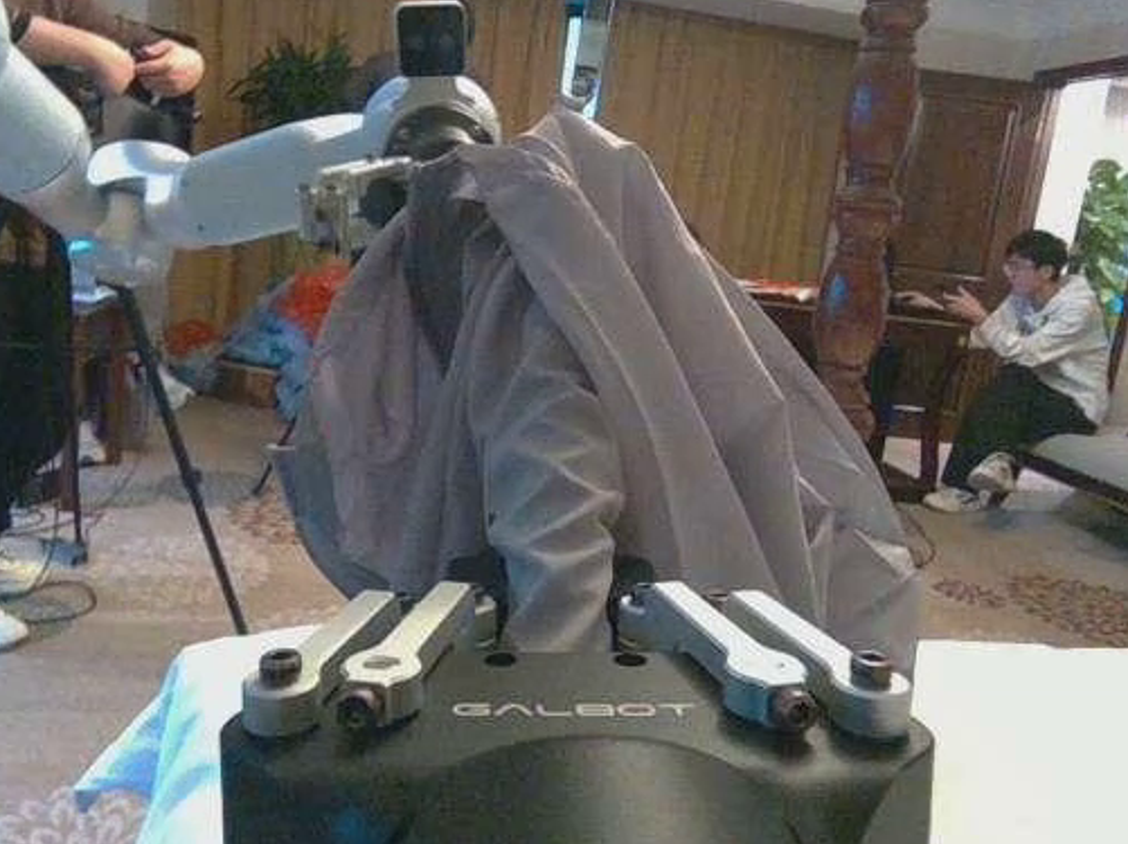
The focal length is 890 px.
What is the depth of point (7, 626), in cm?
186.9
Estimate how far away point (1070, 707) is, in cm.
81.7
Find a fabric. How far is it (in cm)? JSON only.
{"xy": [1054, 338], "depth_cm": 350.9}
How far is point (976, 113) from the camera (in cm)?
480.4
